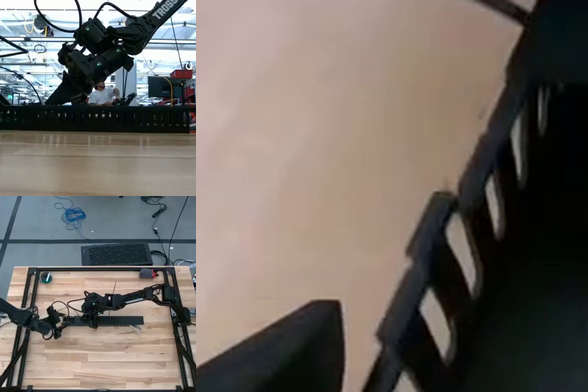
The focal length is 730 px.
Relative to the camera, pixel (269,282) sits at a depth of 0.166m.
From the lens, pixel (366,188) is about 0.177m away.
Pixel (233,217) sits 0.179m from the camera.
